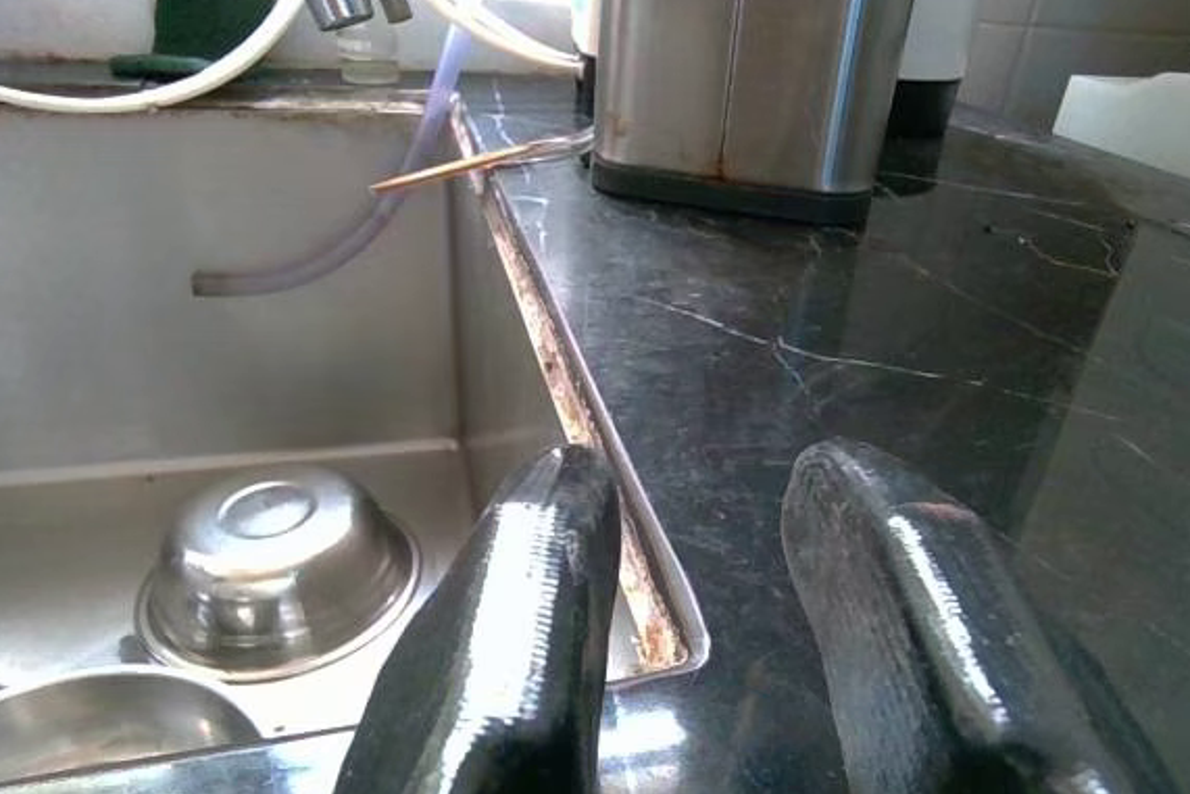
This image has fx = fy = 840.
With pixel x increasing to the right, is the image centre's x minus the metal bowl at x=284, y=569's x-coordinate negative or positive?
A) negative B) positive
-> B) positive
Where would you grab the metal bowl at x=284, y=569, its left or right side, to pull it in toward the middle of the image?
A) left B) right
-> B) right
